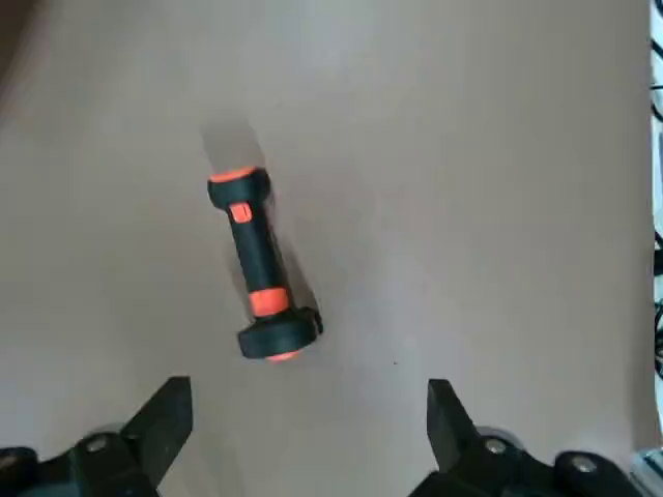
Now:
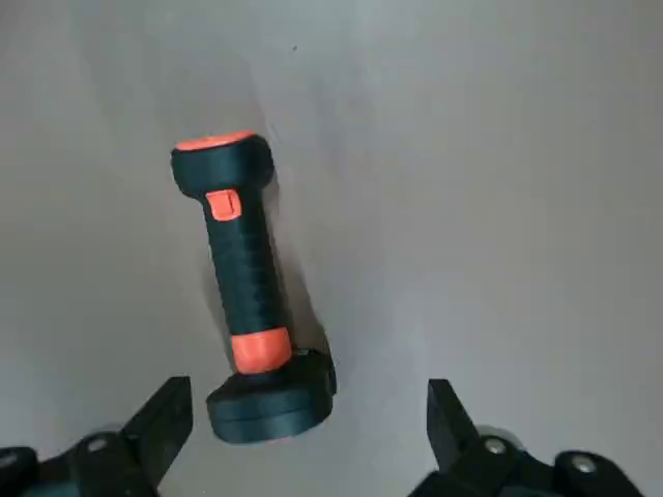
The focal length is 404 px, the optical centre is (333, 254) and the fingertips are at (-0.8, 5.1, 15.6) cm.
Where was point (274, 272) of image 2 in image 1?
[274, 254]
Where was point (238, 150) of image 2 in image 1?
[248, 179]
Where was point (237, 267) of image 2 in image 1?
[251, 250]
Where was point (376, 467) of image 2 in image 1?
[359, 386]
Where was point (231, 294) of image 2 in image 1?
[248, 266]
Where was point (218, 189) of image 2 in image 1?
[236, 203]
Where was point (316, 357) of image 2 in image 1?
[307, 310]
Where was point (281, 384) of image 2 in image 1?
[282, 320]
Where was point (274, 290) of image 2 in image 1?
[275, 265]
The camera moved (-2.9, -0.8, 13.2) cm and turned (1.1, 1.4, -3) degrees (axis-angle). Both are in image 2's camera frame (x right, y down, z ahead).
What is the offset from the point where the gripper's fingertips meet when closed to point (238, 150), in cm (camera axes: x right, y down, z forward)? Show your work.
Same point in image 1: (248, 179)
Lens distortion: small
Without the rotation = (248, 179) rotated by (-1.1, -1.4, 3) degrees = (242, 182)
Parallax in y = 182 - 150 = 32 px
Pixels from centre = 182 - 254 = -72 px
Depth = (focal length * move down - pixels from centre * move ahead) / parallax = (404 * (-0.8) - (-72) * 13.2) / 32 = (-323.2 - (-950.4)) / 32 = 627.2 / 32 = 19.6 cm
Right of the camera = (x - centre x) * depth / focal length = (238 - 333) * 19.6 / 404 = -4.6 cm
Down from the camera = (y - centre y) * depth / focal length = (150 - 254) * 19.6 / 404 = -5.0 cm
Offset = (right, down, depth) - fingertips = (-4.6, -5.0, 19.6) - (-0.8, 5.1, 15.6) = (-3.8, -10.1, 4.0) cm
Would closing now pinch that exact spot? no
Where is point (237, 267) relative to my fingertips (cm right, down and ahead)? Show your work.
Same point in image 1: (251, 250)
Lens distortion: small
Without the rotation = (251, 250) rotated by (-1.1, -1.4, 3) degrees = (241, 253)
Parallax in y = 253 - 267 = -14 px
Pixels from centre = 253 - 254 = -1 px
Depth = (focal length * move down - pixels from centre * move ahead) / parallax = (404 * (-0.8) - (-1) * 13.2) / (-14) = (-323.2 - (-13.2)) / (-14) = -310 / (-14) = 22.1 cm
Right of the camera = (x - centre x) * depth / focal length = (237 - 333) * 22.1 / 404 = -5.3 cm
Down from the camera = (y - centre y) * depth / focal length = (267 - 254) * 22.1 / 404 = 0.7 cm
Offset = (right, down, depth) - fingertips = (-5.3, 0.7, 22.1) - (-0.8, 5.1, 15.6) = (-4.5, -4.4, 6.5) cm
Would closing now pinch that exact spot? no
